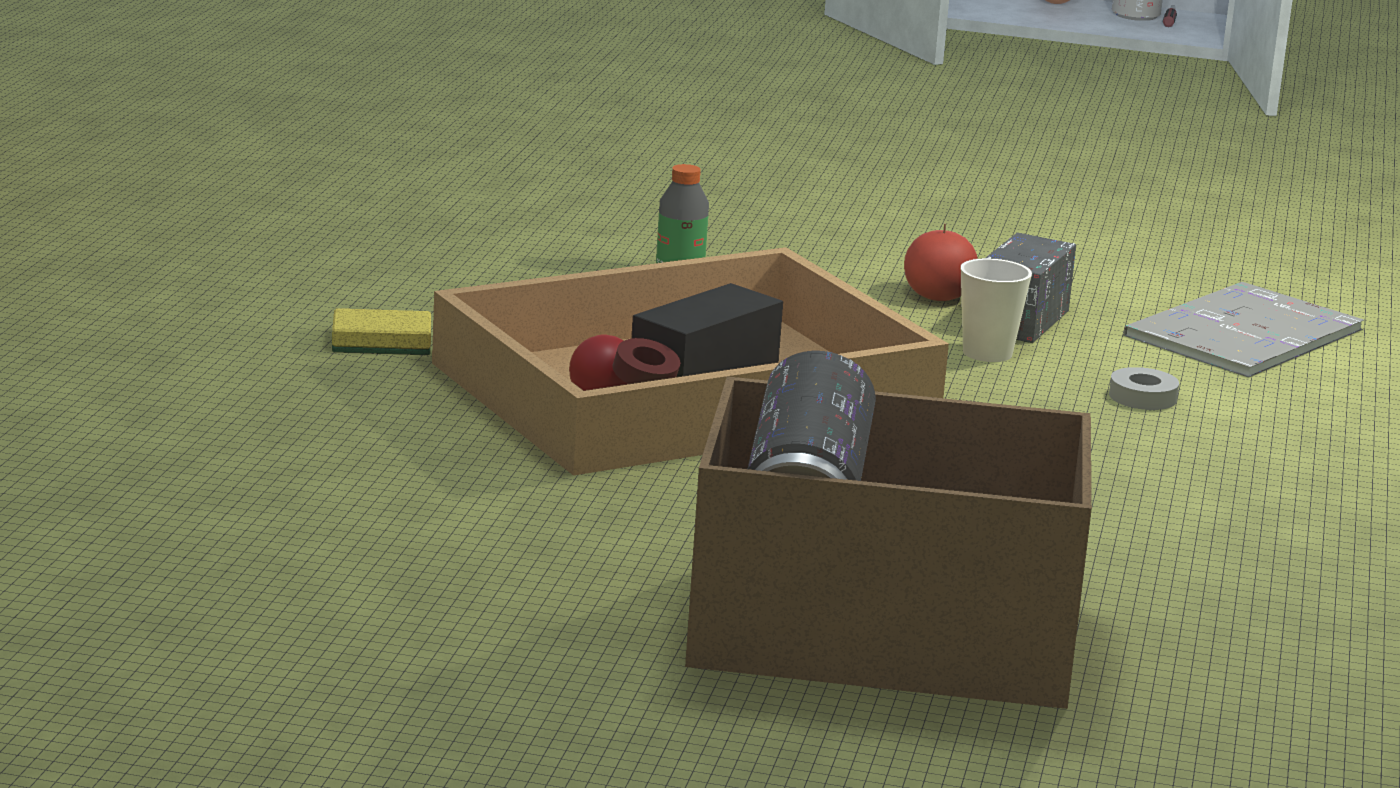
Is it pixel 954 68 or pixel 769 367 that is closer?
pixel 769 367

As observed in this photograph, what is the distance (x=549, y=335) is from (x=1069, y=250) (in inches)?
22.52

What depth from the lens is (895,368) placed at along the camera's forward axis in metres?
2.86

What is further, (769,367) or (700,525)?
(769,367)

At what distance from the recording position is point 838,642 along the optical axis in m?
2.35

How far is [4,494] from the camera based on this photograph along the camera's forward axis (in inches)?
102.18

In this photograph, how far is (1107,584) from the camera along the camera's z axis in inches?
101.04

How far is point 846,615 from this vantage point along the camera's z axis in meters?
2.34

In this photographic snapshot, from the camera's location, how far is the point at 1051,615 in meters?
2.32

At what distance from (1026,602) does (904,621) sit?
3.76 inches

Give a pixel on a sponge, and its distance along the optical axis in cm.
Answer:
[381,331], 295.9 cm

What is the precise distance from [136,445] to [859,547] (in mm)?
748

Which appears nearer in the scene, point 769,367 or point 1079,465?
point 1079,465

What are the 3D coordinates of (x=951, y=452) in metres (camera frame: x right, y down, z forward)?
(0.207, 0.048, 2.487)

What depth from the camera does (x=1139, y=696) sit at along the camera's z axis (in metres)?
2.37

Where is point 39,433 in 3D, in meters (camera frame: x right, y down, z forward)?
(-0.597, 0.036, 2.726)

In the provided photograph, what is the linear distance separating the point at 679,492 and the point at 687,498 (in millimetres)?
14

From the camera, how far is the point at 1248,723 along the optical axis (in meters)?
2.34
